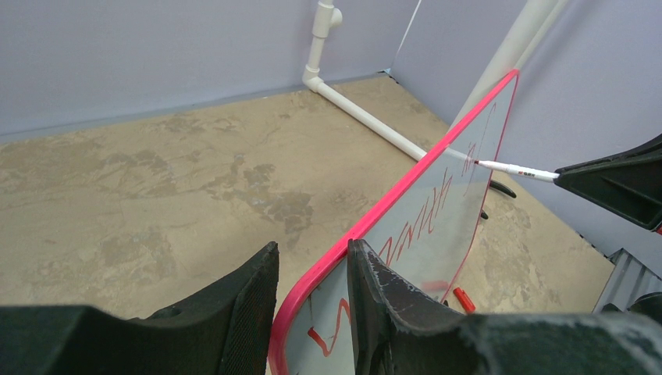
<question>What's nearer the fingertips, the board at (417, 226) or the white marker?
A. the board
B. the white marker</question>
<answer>A</answer>
